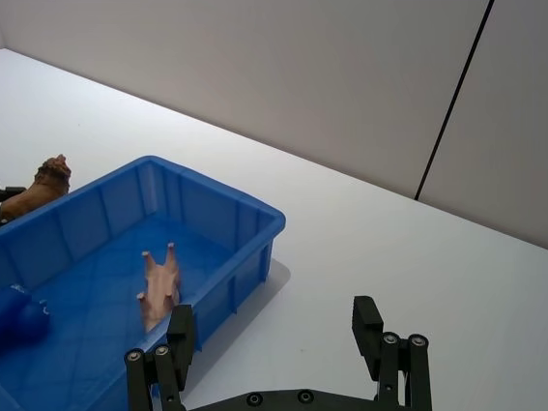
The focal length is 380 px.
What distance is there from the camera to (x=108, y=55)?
0.705m

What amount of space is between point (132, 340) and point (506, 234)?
0.449 metres

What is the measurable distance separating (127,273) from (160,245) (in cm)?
4.8

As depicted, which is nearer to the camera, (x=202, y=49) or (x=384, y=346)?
(x=384, y=346)

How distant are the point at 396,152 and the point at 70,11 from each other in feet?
2.130

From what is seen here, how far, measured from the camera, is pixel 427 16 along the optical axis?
41.8 cm

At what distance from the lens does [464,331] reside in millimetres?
352

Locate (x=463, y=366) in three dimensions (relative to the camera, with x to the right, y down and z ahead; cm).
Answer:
(16.1, 13.7, 32.2)

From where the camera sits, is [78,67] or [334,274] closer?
[334,274]

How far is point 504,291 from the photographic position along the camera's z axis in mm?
396

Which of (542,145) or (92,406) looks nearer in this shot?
(92,406)

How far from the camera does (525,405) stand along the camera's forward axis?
299mm

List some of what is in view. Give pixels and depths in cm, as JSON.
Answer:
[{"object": "box", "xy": [213, 185], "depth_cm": 37.2}, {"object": "pink doll", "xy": [158, 291], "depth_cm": 30.8}]

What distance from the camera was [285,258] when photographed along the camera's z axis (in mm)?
405

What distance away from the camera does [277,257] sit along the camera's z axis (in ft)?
1.325

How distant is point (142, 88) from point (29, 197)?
388mm

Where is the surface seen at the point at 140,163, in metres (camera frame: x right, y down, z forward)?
(-0.139, -0.043, 0.394)

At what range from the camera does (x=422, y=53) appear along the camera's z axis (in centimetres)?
43.7
